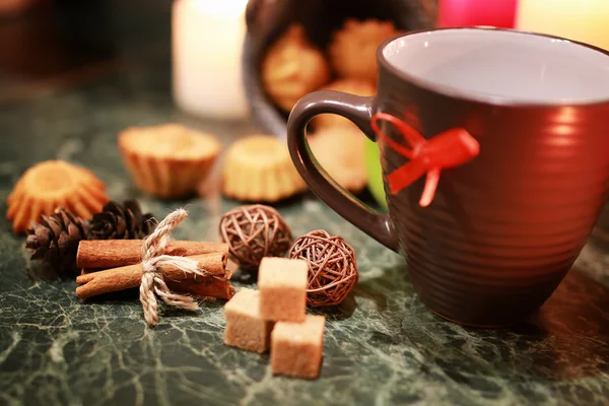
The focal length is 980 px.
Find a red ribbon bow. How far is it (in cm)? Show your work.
Position in the image: (425, 154)
Edges: (377, 135), (477, 155)
Size in pixels = sqrt((477 - 377)^2 + (155 - 135)^2) = 102 px
Actual size: about 3.8 cm
Depth = focal length * actual size / size in pixels = 980 * 3.8 / 102 = 36.5 cm
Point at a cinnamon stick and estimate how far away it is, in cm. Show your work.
Position in the image: (133, 252)
Edges: (76, 256), (226, 246)
Size in pixels = sqrt((226 - 76)^2 + (256 - 246)^2) = 150 px
Actual size: about 6.6 cm
Depth = focal length * actual size / size in pixels = 980 * 6.6 / 150 = 43.1 cm
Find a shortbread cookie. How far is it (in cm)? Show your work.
Position in the image: (293, 68)
Edges: (282, 109), (303, 28)
Size in pixels = sqrt((303 - 282)^2 + (109 - 28)^2) = 84 px
Actual size: about 4.8 cm
Depth = focal length * actual size / size in pixels = 980 * 4.8 / 84 = 56.0 cm
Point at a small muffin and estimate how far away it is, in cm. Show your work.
Position in the image: (167, 158)
Edges: (121, 153), (213, 162)
Size in pixels = sqrt((213 - 121)^2 + (162 - 153)^2) = 92 px
Actual size: about 4.8 cm
Depth = focal length * actual size / size in pixels = 980 * 4.8 / 92 = 51.1 cm
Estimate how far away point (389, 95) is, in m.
0.385
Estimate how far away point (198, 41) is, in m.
0.604
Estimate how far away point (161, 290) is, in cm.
41.9
